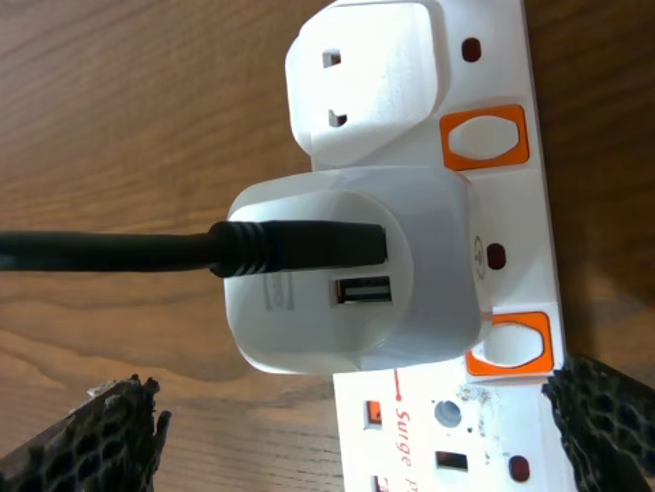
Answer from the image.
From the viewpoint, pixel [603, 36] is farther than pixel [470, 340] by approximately 25 mm.
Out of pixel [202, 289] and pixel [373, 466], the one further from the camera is pixel [202, 289].
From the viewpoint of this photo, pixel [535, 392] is 116 mm away.
